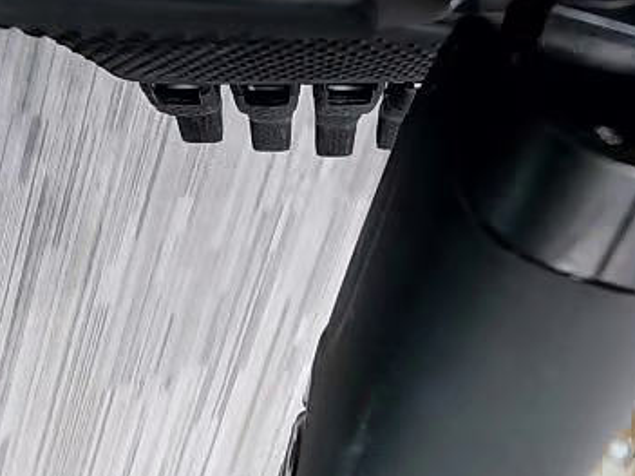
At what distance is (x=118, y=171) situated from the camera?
786 mm

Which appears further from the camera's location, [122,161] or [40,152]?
[122,161]

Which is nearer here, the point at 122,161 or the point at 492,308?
the point at 492,308

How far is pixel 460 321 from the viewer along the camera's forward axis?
6.4cm

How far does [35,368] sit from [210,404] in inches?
19.91

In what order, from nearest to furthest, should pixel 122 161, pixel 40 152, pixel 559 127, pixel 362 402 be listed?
pixel 559 127 → pixel 362 402 → pixel 40 152 → pixel 122 161

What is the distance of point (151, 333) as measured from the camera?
0.995 metres

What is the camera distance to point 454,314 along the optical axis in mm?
64

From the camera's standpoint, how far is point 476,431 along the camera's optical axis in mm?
70

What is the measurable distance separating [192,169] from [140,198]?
0.106m

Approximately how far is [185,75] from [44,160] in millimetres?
673

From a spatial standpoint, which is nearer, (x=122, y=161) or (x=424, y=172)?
(x=424, y=172)

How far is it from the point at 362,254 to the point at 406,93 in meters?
0.086

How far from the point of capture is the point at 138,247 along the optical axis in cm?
88.1

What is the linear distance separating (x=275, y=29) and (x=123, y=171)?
30.94 inches

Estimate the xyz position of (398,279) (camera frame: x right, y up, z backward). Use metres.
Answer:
(0.010, -0.005, -0.068)

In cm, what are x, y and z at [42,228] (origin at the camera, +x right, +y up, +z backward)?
(-37.0, 1.2, -73.1)

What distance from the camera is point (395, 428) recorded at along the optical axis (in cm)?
7.3

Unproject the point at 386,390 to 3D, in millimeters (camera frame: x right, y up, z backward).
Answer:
(9, -19, -72)

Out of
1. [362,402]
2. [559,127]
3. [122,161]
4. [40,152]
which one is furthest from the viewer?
[122,161]

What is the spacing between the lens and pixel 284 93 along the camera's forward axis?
5.84 inches

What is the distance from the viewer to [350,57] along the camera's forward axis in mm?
93

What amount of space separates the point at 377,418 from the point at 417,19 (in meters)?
0.051
